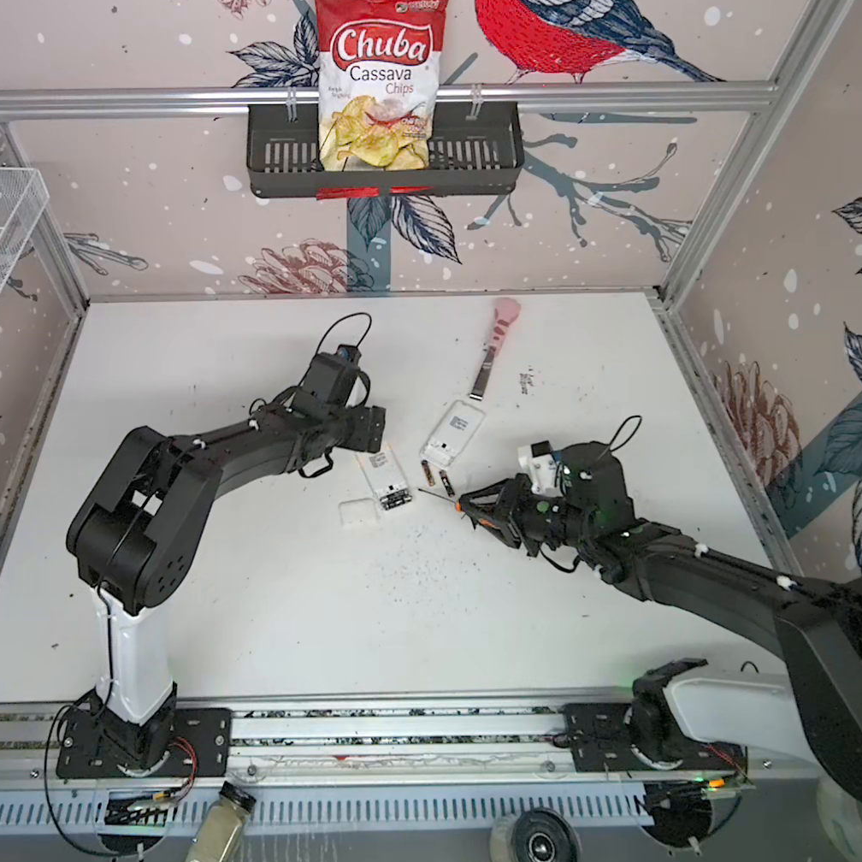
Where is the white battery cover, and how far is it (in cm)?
(361, 510), 93.8 cm
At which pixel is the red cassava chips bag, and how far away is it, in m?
(380, 55), 0.843 m
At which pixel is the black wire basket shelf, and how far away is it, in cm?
(479, 148), 96.5 cm
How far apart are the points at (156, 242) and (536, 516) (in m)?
0.830
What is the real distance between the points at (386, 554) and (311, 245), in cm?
59.4
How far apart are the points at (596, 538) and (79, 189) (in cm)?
97.6
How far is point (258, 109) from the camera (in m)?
0.935
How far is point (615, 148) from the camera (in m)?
1.046
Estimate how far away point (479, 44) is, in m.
0.917
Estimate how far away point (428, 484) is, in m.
0.966
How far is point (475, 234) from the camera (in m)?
1.192
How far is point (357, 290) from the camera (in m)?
1.273
